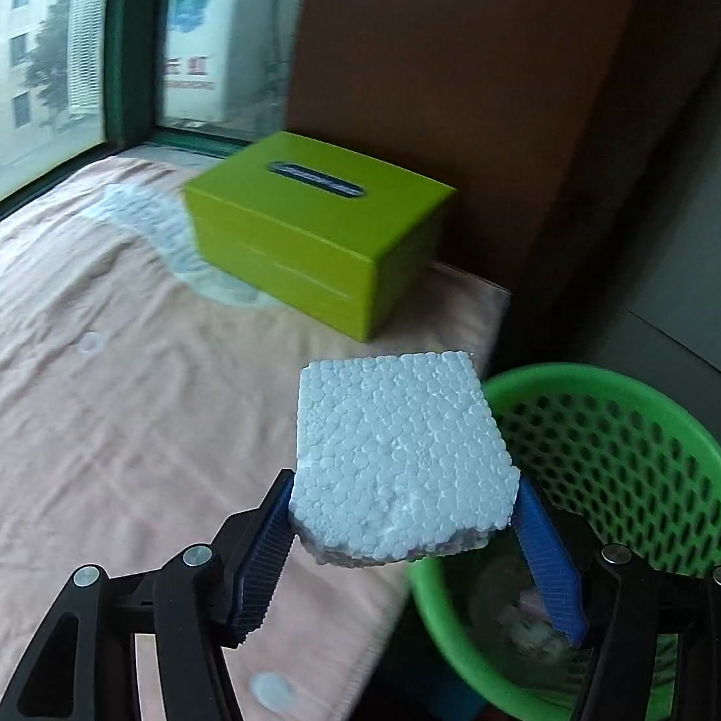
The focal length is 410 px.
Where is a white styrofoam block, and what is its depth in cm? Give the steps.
Location: (405, 471)
Edge pixels: (297, 467), (505, 448)
Size in pixels = sqrt((505 - 297)**2 + (467 - 448)**2) = 209 px
Real size ~ 5.8 cm
Depth = focal length * real size / size in pixels = 410 * 5.8 / 209 = 11.4 cm
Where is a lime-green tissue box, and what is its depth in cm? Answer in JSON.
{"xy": [332, 231], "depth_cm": 26.8}
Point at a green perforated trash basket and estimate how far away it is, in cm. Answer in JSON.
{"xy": [606, 444], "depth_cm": 33.2}
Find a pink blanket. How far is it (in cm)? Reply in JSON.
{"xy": [81, 409], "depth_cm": 23.0}
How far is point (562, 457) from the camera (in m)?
0.357
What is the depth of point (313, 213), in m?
0.278
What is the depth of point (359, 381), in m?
0.120
